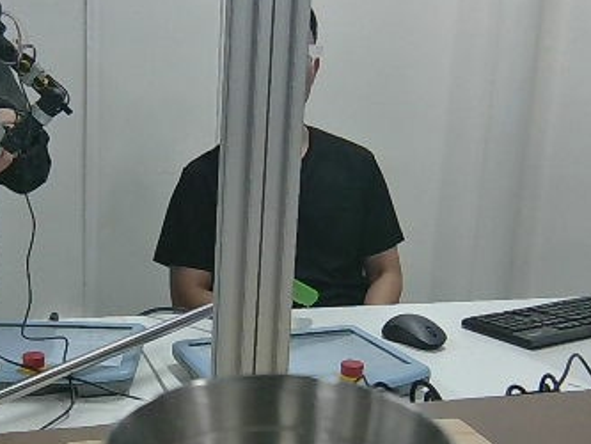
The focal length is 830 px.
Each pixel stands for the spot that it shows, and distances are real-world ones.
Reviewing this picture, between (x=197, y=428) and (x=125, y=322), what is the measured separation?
119.0 centimetres

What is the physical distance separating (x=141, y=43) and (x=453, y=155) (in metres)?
1.172

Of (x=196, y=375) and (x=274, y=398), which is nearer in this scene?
(x=274, y=398)

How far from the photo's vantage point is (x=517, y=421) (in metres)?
0.754

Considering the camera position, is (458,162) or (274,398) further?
(458,162)

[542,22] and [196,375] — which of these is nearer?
[196,375]

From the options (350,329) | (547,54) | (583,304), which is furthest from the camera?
(547,54)

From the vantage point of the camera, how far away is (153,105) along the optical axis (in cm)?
257.5

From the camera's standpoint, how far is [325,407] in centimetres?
13.5

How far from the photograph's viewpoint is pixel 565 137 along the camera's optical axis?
2615mm

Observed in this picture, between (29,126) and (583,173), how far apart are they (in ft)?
5.920

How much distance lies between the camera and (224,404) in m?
0.134

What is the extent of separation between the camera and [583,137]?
255.3 centimetres

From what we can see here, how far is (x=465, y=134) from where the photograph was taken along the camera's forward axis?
299.6 centimetres

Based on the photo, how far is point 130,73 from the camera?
99.66 inches

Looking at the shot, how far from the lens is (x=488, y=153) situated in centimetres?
273.4

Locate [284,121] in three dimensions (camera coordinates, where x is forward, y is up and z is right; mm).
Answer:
(660, 79, -9)

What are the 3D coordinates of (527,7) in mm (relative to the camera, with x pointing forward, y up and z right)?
(2661, 647, 700)

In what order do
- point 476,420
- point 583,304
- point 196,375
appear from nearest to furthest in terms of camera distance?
point 476,420 < point 196,375 < point 583,304

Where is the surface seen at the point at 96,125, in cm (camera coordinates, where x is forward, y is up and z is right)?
(251.6, 29.9, -61.1)

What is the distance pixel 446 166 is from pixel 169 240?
1.513 meters

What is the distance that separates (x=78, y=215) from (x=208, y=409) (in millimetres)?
2497

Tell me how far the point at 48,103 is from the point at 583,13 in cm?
181.5
